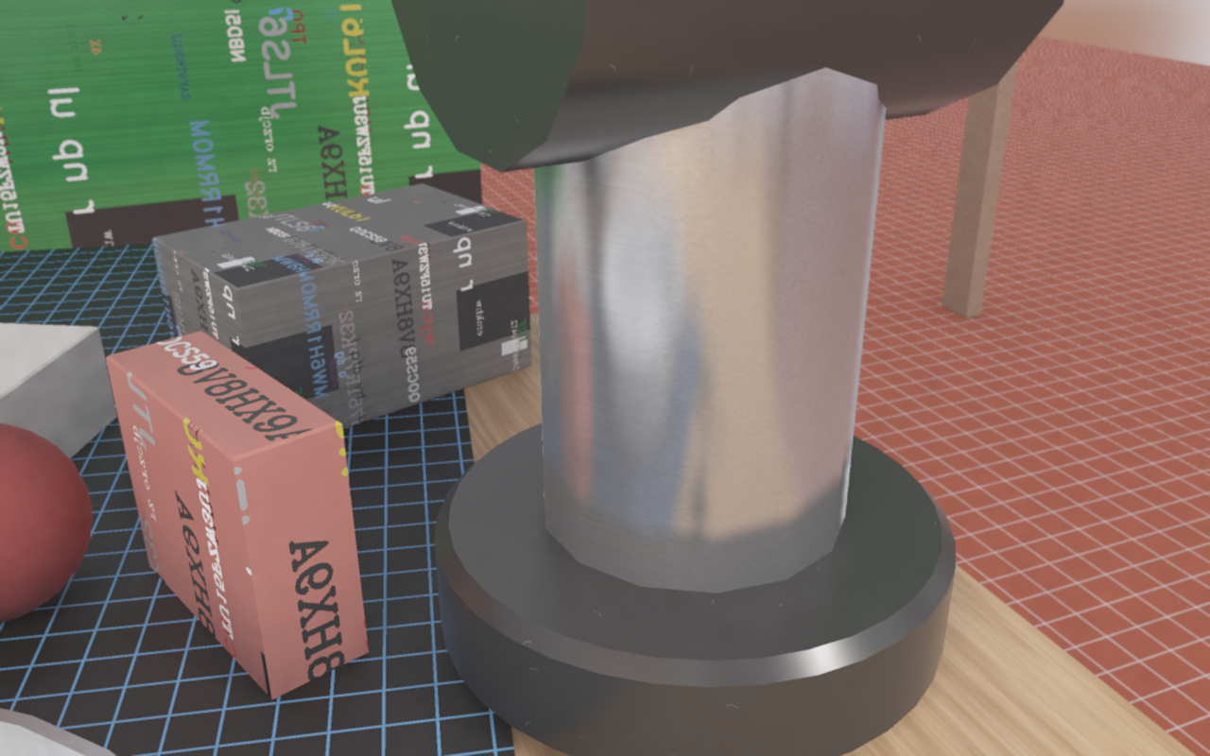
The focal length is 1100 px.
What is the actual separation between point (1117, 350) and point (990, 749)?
1959mm

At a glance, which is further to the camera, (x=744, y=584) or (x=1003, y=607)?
(x=1003, y=607)

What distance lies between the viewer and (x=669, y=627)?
256 millimetres

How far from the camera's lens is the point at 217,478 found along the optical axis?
26.6cm

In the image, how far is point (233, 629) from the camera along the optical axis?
0.957ft

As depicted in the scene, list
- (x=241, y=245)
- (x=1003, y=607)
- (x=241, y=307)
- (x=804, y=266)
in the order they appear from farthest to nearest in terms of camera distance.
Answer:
(x=241, y=245)
(x=241, y=307)
(x=1003, y=607)
(x=804, y=266)

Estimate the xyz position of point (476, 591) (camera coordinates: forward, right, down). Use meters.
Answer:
(0.270, -0.031, 0.052)

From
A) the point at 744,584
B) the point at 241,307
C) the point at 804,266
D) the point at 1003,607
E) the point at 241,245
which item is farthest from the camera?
the point at 241,245

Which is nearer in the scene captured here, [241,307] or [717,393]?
[717,393]

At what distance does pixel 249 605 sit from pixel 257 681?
1.03 inches

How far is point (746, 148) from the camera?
223mm

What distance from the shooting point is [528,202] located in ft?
9.682

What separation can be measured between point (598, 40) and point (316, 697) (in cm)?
18.7

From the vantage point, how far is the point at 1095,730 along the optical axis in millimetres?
275

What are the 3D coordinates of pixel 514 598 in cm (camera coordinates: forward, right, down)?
(26.6, -2.2, 5.3)

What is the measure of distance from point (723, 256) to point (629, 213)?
22 millimetres

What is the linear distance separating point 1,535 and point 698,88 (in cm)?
21.4

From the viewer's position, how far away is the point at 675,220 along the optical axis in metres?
0.230

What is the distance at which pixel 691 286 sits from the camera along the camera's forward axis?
0.236 m

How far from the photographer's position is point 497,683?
0.269m

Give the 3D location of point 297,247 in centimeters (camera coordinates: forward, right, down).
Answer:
(41.7, -11.6, -4.9)

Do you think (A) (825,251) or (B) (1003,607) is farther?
(B) (1003,607)

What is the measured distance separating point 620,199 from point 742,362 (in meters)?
0.045
